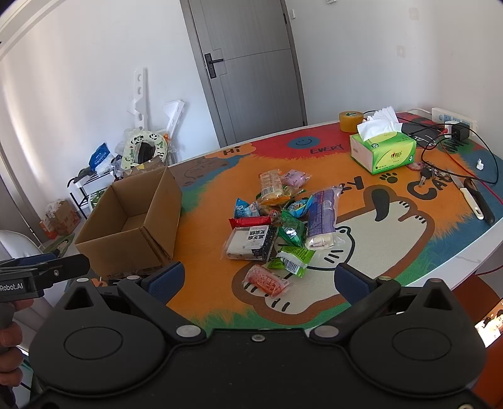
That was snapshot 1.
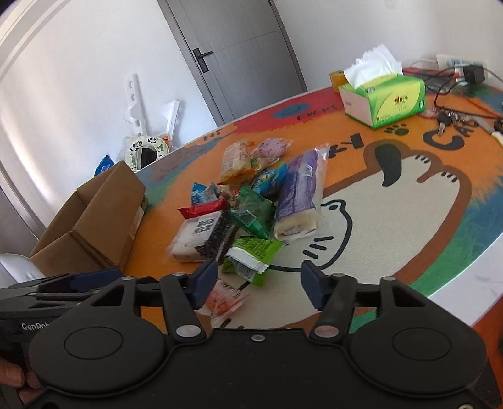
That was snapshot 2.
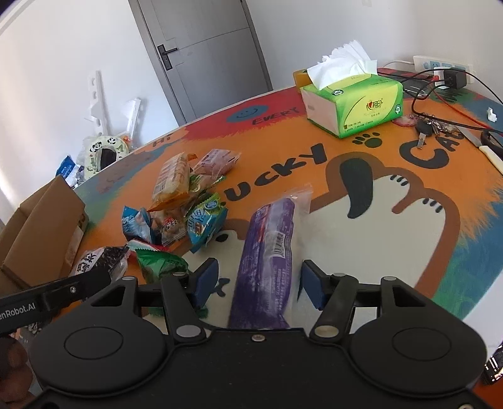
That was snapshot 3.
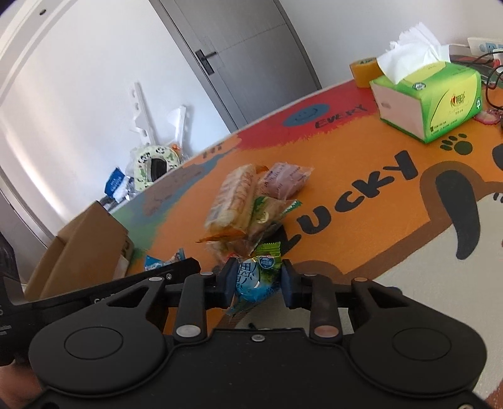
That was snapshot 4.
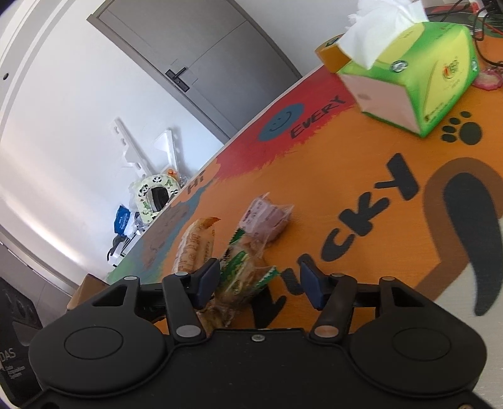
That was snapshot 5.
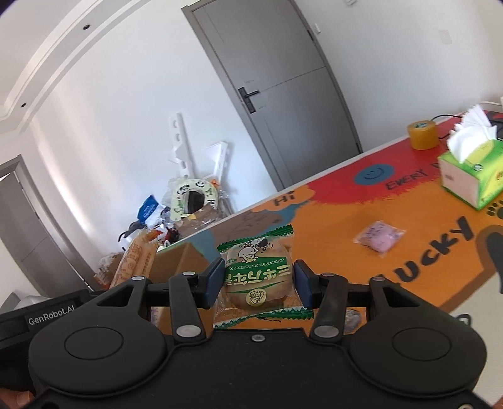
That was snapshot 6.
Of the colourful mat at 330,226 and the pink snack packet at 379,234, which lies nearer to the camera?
The pink snack packet.
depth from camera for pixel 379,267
About 0.261 metres.
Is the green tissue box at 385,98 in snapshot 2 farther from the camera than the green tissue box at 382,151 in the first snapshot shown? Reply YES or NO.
NO.
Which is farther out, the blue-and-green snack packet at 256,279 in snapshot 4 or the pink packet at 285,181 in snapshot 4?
The pink packet.
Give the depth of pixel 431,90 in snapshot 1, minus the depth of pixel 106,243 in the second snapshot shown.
0.361 metres.
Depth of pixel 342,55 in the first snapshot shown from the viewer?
About 1.109 metres.
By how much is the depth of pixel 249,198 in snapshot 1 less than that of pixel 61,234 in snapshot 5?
1.387 metres.
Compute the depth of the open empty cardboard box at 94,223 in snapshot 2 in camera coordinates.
About 0.249 metres.
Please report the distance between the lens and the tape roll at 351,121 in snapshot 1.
About 0.631 metres.
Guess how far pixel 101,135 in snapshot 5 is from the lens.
About 1.545 metres.
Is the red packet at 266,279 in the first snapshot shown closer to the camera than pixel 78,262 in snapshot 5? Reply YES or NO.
YES.
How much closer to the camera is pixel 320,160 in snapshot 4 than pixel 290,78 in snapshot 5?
1.415 metres.
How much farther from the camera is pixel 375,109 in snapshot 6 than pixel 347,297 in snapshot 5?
1.224 metres.
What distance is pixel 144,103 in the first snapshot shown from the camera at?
About 1.688 metres.
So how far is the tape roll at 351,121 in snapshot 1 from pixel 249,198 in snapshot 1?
About 0.408 metres.
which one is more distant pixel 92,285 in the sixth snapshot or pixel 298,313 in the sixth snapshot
Pixel 92,285 in the sixth snapshot.
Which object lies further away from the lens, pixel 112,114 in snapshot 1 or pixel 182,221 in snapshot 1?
Pixel 112,114 in snapshot 1.
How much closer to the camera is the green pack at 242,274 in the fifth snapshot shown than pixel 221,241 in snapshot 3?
0.057 metres.
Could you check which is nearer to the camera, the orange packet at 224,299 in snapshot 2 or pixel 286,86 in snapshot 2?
The orange packet at 224,299 in snapshot 2.
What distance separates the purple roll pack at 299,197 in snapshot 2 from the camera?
About 0.214 metres.
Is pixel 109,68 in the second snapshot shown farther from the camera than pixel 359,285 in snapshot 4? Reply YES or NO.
YES.
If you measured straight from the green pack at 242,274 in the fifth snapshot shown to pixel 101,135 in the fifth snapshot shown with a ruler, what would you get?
About 1.986 metres.
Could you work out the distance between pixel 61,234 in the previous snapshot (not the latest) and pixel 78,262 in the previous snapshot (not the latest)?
About 0.404 metres.
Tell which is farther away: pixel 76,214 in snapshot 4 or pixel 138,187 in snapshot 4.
Pixel 76,214 in snapshot 4.
